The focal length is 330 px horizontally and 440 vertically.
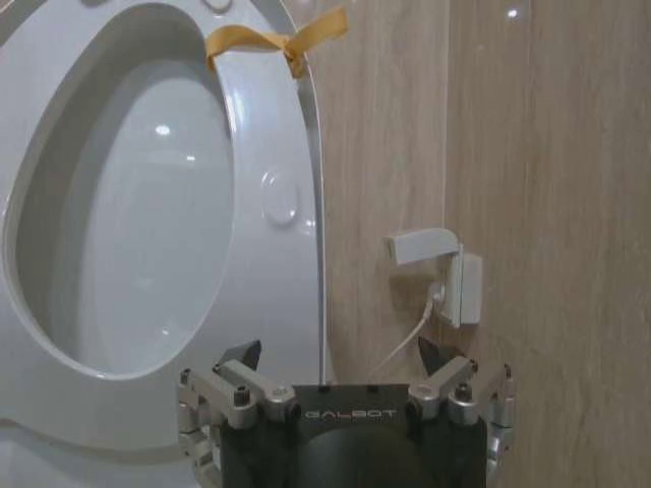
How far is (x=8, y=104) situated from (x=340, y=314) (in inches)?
19.06

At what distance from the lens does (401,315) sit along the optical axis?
0.618 meters

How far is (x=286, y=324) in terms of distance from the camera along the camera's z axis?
29.4 centimetres

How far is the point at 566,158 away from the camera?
0.415 meters

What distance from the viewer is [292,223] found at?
11.97 inches

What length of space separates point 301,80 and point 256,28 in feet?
0.223

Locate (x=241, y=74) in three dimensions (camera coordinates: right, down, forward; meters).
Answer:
(-0.094, -0.139, 0.343)

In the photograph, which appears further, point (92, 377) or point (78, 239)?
point (78, 239)

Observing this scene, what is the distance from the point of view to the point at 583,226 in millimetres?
390

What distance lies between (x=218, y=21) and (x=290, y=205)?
0.609ft

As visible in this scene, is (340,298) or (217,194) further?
(340,298)

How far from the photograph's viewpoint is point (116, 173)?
363 millimetres

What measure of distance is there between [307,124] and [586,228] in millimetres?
338

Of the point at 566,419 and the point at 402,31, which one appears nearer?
the point at 566,419

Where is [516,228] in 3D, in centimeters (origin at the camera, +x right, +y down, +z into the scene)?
(28.7, -2.7, 50.9)

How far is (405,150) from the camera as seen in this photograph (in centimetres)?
63.8

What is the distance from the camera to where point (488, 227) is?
1.901 feet

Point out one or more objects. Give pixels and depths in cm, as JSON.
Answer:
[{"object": "lid", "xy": [274, 193], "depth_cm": 30.8}]
